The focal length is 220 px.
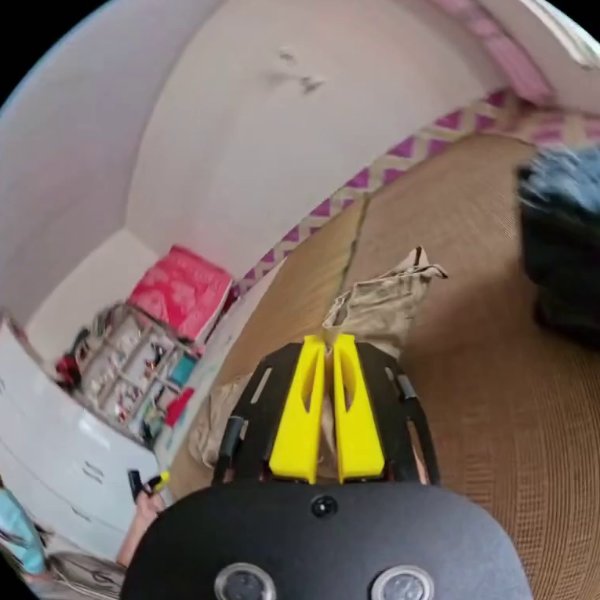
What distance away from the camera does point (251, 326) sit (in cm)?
174.9

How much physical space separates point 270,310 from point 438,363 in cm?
133.7

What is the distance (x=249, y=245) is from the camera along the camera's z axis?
290.3 centimetres

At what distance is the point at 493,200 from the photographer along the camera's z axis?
0.561 meters

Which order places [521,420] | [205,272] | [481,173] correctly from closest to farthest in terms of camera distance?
[521,420] < [481,173] < [205,272]

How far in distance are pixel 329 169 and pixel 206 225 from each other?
1.835m

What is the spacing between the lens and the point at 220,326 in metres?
2.998

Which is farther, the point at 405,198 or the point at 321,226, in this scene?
the point at 321,226

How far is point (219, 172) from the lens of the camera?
232.9 centimetres

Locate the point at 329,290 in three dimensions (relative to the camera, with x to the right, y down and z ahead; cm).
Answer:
(13.8, -4.5, 104.1)

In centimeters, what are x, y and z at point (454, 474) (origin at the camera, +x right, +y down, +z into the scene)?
(23.1, 25.9, 21.1)

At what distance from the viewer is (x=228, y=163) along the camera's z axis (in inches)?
87.30

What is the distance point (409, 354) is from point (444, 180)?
1.089m

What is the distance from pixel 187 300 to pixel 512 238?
343.1 centimetres

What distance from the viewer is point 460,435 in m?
0.248

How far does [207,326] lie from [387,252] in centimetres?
280.9

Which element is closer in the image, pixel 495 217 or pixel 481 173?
pixel 495 217

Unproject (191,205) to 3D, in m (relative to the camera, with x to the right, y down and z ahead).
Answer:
(-1.483, -1.302, 2.751)

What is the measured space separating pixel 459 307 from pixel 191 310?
3228 mm

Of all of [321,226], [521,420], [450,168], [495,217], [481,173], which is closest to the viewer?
[521,420]

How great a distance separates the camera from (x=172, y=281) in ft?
10.000

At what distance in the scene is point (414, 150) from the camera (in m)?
1.456

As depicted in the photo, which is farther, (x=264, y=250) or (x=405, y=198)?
(x=264, y=250)
